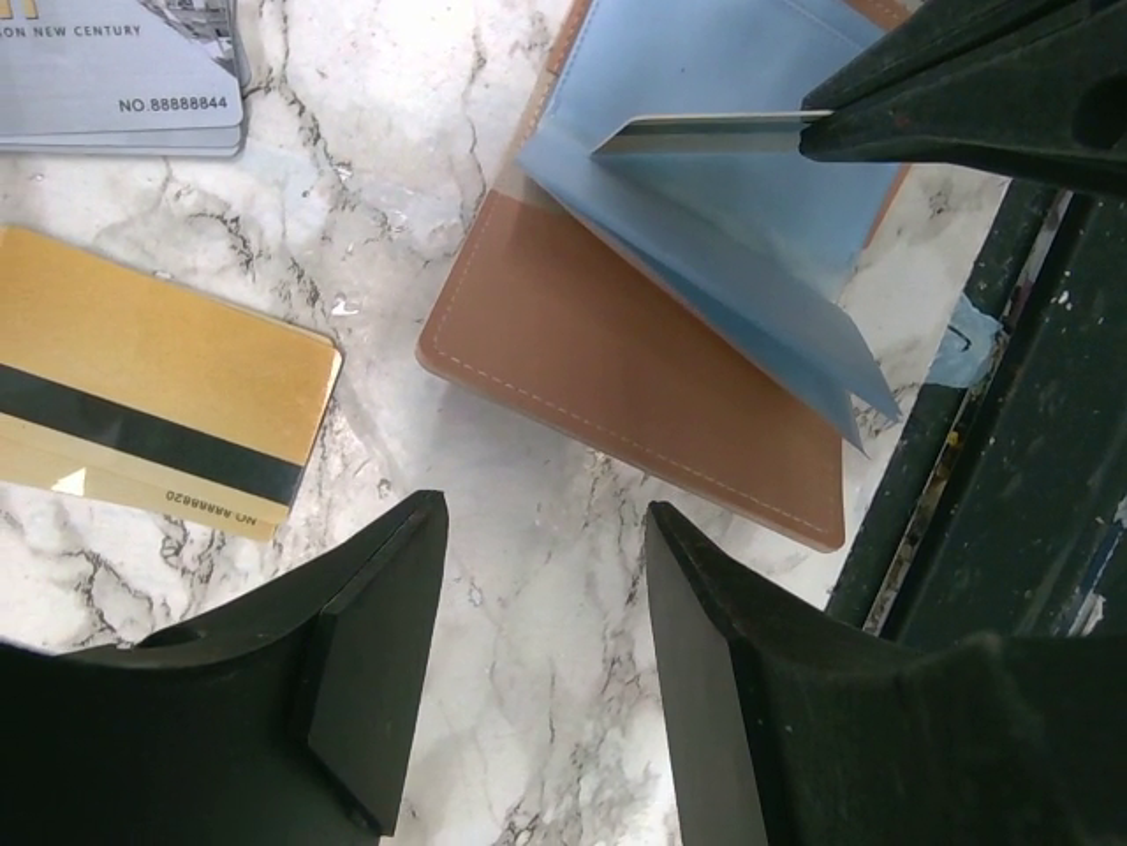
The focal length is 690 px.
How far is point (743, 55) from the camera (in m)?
0.18
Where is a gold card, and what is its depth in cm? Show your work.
Location: (154, 383)
Opposite edges: (108, 471), (175, 284)
Size in the image = √((175 - 108)² + (471 - 284)²) = 199 px
Real size ≈ 5.5 cm
Distance from the camera = focal length · real size / size in the image = 690 · 5.5 / 199 = 19.1 cm
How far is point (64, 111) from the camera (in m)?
0.16
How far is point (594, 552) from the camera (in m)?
0.21
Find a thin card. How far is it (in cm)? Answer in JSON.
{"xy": [108, 66], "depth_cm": 16.2}
